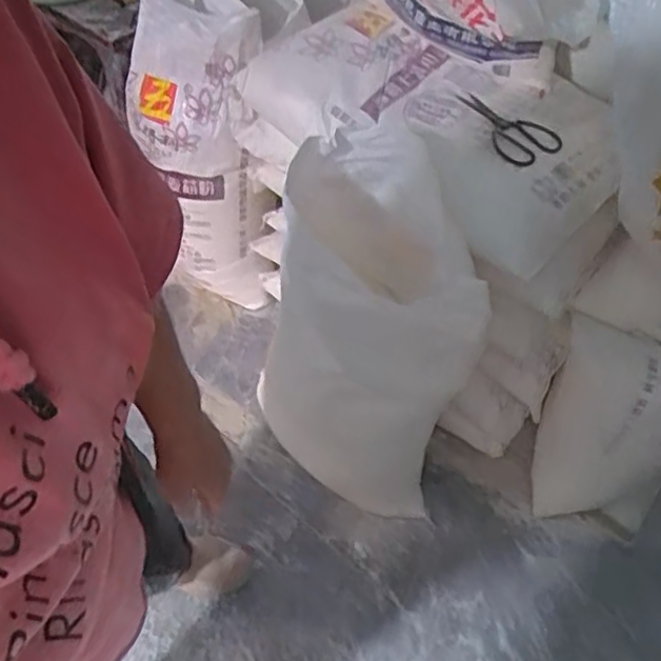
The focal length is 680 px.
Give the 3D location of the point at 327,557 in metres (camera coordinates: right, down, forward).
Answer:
(-0.005, 0.461, 1.388)

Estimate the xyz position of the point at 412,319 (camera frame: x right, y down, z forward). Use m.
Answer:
(0.116, -0.016, 0.969)

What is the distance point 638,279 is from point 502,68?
439 mm

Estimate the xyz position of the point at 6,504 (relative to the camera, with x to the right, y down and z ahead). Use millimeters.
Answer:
(-124, 67, 262)

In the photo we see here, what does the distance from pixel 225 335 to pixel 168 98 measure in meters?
0.590

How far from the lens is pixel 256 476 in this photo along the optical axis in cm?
146.8

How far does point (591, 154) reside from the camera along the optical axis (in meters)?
1.152

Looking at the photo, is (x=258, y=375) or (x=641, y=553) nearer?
(x=641, y=553)

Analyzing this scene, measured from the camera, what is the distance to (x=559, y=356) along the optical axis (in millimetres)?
1276

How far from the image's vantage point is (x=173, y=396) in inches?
23.49

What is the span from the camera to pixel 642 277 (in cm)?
120.1

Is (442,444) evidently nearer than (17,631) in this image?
No

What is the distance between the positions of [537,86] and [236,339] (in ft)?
3.004

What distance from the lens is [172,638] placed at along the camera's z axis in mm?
1266

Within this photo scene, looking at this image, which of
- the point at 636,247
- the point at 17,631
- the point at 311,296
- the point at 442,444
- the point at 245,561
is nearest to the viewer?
the point at 17,631

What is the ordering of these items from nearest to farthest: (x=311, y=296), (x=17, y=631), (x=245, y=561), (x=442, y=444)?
(x=17, y=631), (x=311, y=296), (x=245, y=561), (x=442, y=444)

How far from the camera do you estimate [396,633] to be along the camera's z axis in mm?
1313

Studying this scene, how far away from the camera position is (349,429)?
1123 mm

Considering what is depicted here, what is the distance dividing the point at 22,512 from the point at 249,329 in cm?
145.3

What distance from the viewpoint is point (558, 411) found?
1330 millimetres

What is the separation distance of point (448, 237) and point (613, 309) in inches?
16.24

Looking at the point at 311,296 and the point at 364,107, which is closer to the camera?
the point at 311,296

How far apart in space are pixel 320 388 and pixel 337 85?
532 millimetres
